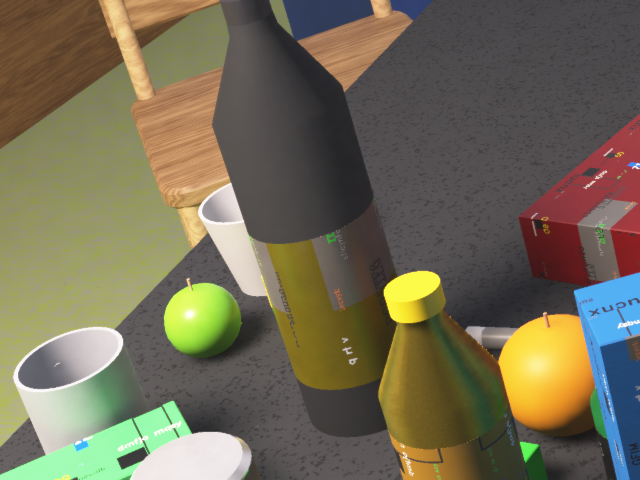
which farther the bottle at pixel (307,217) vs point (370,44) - Point (370,44).
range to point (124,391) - 1.002 metres.
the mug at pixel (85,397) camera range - 0.983 metres.
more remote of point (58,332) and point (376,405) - Point (58,332).
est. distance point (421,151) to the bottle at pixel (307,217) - 0.486 metres.
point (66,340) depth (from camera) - 1.045 metres.
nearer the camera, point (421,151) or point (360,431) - Point (360,431).
